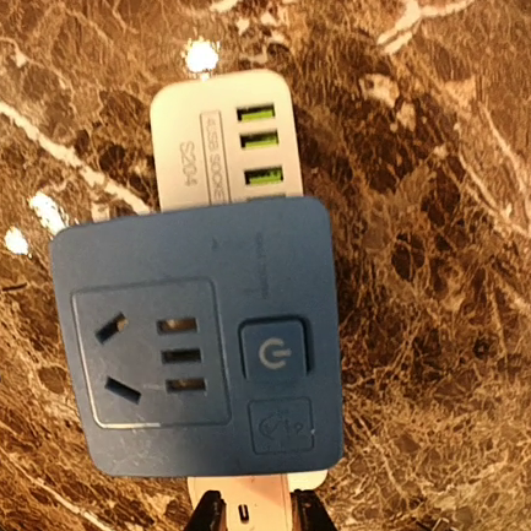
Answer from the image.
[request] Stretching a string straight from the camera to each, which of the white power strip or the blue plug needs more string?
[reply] the white power strip
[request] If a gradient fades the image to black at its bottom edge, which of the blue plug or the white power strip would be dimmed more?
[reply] the blue plug
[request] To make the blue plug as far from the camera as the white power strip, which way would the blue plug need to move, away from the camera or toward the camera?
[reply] away from the camera
